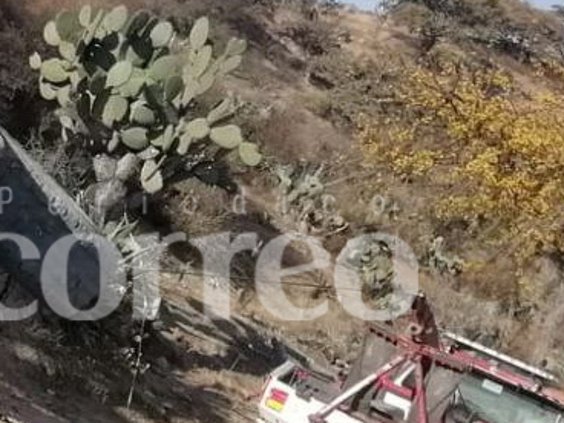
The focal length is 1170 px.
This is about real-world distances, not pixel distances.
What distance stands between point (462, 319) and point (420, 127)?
7.46 metres

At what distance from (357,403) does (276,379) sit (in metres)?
0.71

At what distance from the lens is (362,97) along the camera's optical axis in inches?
1239

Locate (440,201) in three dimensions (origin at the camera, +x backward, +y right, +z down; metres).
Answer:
(-23.03, 3.01, -0.18)

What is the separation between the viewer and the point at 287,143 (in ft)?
86.9

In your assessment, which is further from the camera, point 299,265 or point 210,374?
point 299,265

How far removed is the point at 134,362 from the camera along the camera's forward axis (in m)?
12.0

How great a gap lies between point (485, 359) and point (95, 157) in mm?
4591

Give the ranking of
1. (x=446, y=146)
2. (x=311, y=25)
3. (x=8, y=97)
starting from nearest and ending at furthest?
(x=8, y=97)
(x=446, y=146)
(x=311, y=25)

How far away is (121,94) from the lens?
12.0 meters

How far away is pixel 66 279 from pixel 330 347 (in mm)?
13140

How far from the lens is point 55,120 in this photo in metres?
12.9

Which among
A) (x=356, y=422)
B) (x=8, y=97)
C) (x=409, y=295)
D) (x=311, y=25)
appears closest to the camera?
(x=356, y=422)

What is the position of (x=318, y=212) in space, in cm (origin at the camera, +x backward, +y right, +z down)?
(-2190, 64, 2)

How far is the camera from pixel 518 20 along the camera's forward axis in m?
46.2

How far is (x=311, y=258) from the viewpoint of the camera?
2025cm

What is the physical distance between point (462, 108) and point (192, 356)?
13.2m

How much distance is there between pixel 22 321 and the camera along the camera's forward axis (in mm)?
11150

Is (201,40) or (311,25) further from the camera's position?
(311,25)

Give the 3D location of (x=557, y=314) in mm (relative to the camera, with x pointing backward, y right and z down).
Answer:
(-20563, 4657, 1780)

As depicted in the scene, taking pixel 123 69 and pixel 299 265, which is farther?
pixel 299 265

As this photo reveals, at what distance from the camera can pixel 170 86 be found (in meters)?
12.0

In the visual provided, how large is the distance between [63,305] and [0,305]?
411 millimetres
